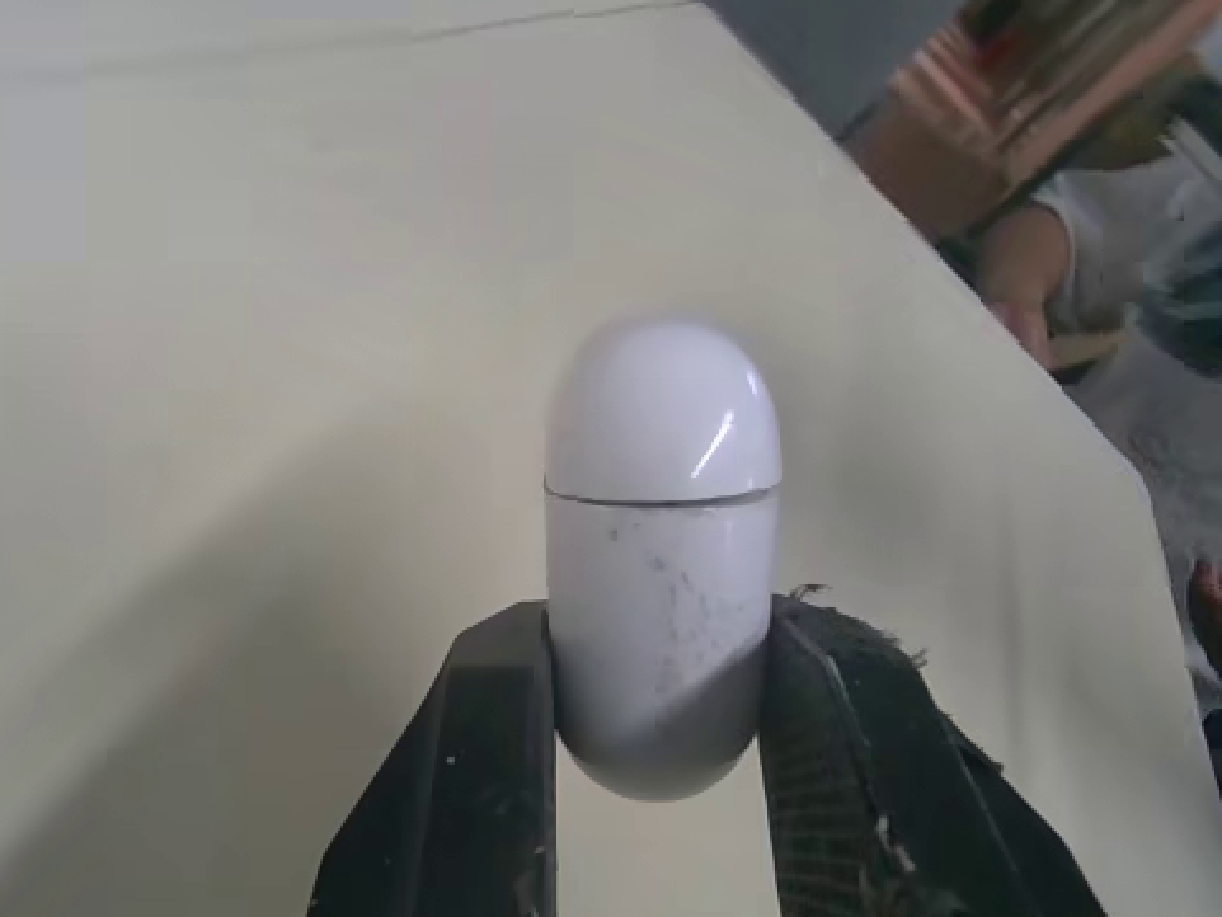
Question: What gripper opening do I need for the case in inches? Just the number.
Answer: 0.8

Question: how long the case in real life
(in inches) Just the number.
Answer: 1.6

